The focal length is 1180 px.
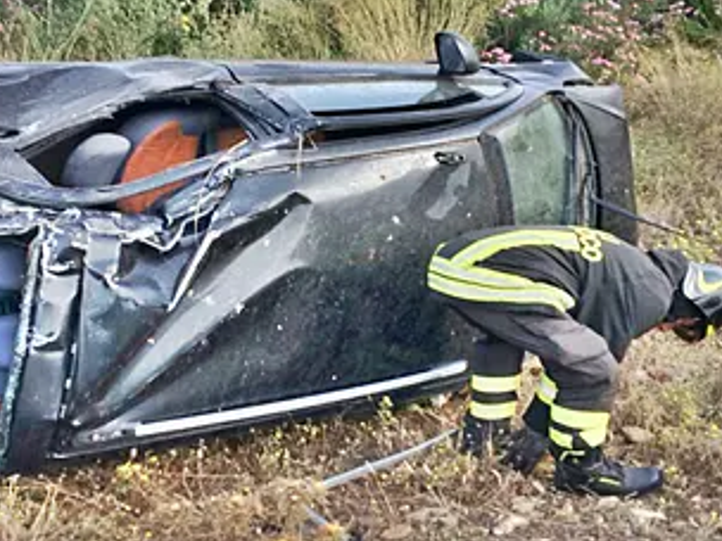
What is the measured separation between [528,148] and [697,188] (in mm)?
3220

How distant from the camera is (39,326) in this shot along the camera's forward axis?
311cm

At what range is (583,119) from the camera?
433 centimetres

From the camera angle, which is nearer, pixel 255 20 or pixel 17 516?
pixel 17 516

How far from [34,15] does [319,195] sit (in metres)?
5.79

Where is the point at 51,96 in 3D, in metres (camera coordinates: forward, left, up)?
(3.76, 0.99, 0.56)

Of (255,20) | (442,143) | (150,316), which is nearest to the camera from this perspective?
(150,316)

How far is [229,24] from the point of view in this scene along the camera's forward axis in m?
8.51

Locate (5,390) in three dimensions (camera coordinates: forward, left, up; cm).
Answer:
(314, 94, -32)

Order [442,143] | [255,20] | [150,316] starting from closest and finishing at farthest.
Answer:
1. [150,316]
2. [442,143]
3. [255,20]

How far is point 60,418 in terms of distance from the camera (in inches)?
125

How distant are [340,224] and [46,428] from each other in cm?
106

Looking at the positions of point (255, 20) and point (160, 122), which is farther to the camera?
point (255, 20)

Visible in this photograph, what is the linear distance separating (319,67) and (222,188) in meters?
1.02

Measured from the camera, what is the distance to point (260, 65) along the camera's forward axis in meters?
4.15

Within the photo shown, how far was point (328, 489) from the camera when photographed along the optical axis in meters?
3.64

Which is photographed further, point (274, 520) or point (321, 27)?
point (321, 27)

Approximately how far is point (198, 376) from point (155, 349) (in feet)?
0.54

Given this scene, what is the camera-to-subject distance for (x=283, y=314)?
3.50 m

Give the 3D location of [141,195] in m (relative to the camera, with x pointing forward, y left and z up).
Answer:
(3.42, 0.64, 0.22)

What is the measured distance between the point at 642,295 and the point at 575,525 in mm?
793

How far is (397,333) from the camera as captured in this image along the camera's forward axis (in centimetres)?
383

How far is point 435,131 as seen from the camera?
12.8ft
